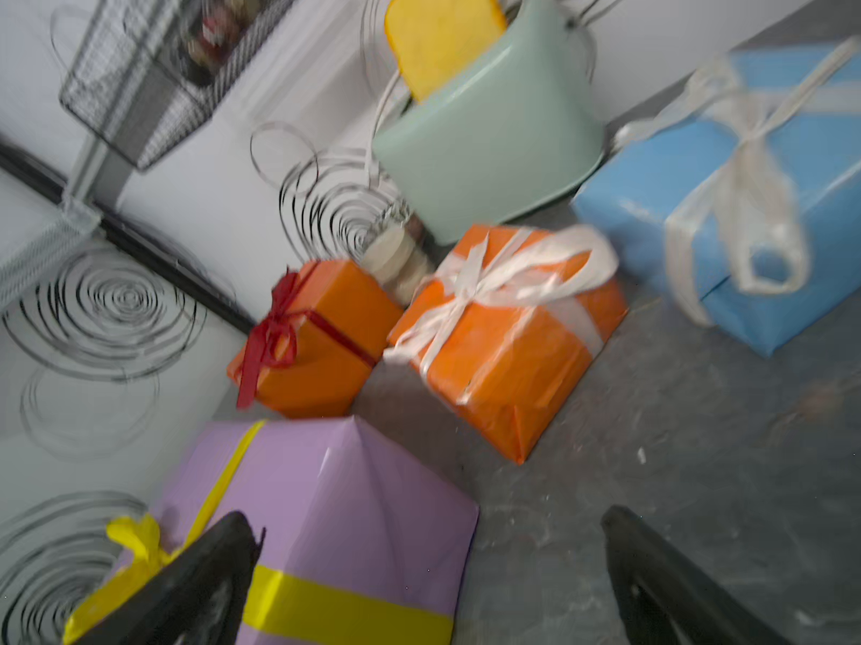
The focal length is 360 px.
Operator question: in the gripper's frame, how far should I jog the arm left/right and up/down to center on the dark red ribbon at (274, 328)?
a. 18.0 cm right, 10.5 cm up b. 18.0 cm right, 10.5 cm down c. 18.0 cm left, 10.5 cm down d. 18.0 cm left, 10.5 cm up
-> c. 18.0 cm left, 10.5 cm down
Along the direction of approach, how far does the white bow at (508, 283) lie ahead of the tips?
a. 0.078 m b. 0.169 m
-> b. 0.169 m
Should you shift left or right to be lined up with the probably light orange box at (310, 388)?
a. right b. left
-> b. left
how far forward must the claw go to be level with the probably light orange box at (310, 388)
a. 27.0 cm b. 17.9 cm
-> a. 27.0 cm
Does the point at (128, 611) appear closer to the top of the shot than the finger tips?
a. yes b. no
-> b. no
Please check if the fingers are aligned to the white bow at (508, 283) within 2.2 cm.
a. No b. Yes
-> a. No
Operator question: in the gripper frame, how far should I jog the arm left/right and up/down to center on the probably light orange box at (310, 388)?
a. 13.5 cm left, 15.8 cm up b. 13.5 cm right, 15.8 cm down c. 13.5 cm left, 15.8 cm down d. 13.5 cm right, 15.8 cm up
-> c. 13.5 cm left, 15.8 cm down
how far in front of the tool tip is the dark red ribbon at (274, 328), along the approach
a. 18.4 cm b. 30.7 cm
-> b. 30.7 cm
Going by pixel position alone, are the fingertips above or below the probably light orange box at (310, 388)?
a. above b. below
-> b. below
